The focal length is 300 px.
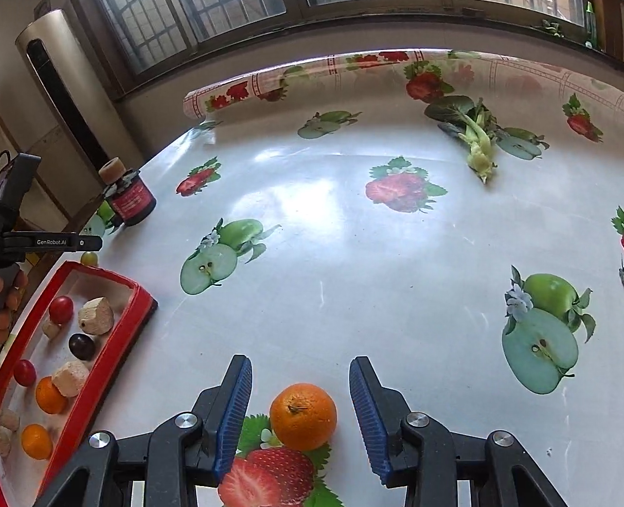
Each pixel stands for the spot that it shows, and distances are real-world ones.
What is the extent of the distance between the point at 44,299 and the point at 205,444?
374 mm

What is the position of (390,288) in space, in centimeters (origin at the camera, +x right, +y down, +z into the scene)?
(5.3, 2.3, 19.7)

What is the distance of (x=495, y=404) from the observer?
128mm

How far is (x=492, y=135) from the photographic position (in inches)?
11.72

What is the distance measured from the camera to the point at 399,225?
234mm

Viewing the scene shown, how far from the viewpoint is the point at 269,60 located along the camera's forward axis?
114.7cm

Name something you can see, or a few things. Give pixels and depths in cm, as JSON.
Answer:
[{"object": "bok choy", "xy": [474, 132], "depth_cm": 27.5}, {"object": "orange", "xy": [303, 416], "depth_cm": 12.5}, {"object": "dark plum-looking fruit", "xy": [81, 346], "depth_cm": 20.1}]

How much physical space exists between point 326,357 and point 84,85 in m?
2.034

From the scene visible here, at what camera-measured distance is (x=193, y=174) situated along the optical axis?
1.324 ft

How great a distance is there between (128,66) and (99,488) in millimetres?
2318

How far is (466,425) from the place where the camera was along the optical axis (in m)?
0.125

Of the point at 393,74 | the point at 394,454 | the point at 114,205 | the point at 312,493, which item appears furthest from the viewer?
the point at 393,74

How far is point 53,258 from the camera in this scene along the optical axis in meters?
1.344

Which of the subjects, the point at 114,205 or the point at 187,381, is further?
the point at 114,205

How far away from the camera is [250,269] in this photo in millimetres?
241

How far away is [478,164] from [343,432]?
25.8 centimetres

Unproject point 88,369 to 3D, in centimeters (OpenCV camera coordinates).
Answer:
(-20.7, 10.2, 20.4)

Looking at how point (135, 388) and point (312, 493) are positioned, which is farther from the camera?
point (135, 388)
